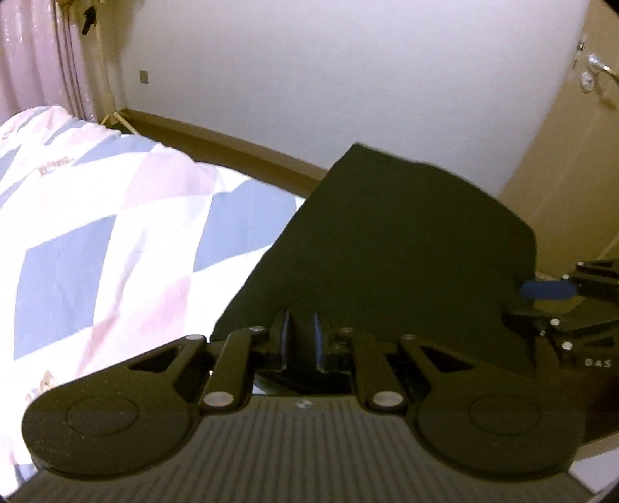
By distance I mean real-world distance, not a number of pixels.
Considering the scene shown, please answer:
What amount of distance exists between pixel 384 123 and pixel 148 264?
38.51 inches

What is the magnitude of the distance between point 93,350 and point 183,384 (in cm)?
22.3

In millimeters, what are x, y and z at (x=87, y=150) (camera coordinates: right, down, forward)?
(-344, -154, 343)

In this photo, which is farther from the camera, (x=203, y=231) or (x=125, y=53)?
(x=125, y=53)

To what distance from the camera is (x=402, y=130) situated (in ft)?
3.18

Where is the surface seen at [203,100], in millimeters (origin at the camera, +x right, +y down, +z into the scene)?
(-498, -725, 1230)

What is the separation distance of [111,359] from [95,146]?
348 mm

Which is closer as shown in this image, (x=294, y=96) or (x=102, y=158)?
(x=102, y=158)

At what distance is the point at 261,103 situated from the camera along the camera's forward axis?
1.14 meters

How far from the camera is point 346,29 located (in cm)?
77.4

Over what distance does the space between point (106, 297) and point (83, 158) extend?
24.1cm

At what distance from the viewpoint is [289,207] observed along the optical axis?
14.02 inches

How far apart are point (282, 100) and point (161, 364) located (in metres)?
1.20

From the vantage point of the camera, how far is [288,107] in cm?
109.8

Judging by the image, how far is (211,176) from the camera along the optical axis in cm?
38.2

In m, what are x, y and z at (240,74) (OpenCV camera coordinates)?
(-0.276, -0.744, 1.061)

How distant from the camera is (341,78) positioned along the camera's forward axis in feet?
3.02

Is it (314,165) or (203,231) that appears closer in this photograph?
(203,231)

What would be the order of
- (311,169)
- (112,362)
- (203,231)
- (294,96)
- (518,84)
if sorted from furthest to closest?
(311,169), (294,96), (518,84), (203,231), (112,362)

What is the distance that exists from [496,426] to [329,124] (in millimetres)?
1170

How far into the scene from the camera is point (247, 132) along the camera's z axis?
4.188 feet

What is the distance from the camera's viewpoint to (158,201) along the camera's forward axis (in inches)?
11.89

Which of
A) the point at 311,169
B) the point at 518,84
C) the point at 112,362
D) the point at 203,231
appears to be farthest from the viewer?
the point at 311,169
